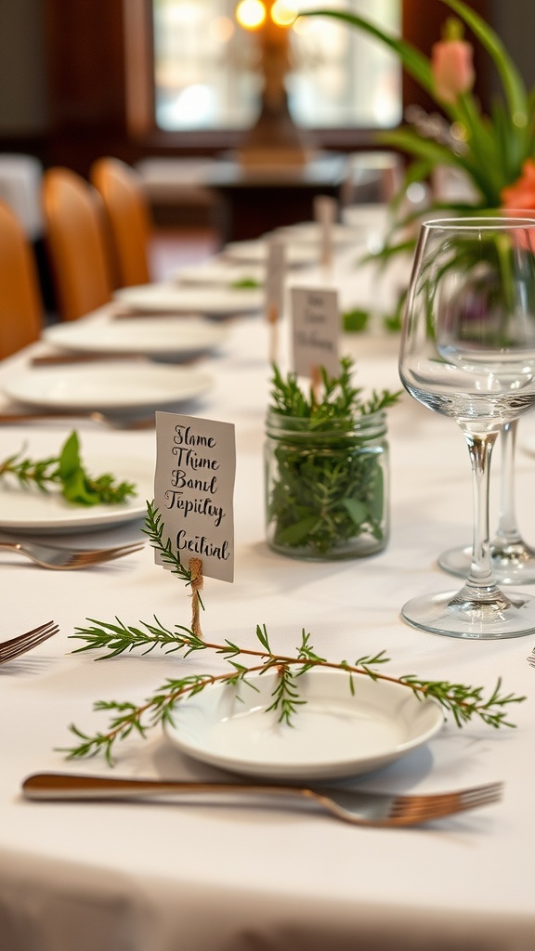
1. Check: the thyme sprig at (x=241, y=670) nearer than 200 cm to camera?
yes
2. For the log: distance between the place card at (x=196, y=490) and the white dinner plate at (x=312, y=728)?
15.1 cm
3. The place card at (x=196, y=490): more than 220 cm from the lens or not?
no
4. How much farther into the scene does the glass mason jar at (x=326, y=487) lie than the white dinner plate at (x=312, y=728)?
20.8 cm
